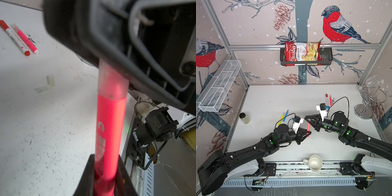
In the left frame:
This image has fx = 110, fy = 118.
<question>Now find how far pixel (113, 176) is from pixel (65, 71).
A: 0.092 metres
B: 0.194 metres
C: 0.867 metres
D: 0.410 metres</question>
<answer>D</answer>
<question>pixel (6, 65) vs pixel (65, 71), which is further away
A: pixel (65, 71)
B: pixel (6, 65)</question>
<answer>A</answer>
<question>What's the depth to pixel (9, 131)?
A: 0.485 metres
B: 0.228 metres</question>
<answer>B</answer>
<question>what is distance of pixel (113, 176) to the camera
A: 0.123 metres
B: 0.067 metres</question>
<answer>B</answer>
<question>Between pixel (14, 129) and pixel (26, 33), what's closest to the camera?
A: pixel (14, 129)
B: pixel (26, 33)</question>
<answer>A</answer>
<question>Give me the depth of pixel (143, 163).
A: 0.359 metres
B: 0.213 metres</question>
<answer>A</answer>
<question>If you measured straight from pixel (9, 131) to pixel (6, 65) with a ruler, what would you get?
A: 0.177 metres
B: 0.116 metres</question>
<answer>A</answer>
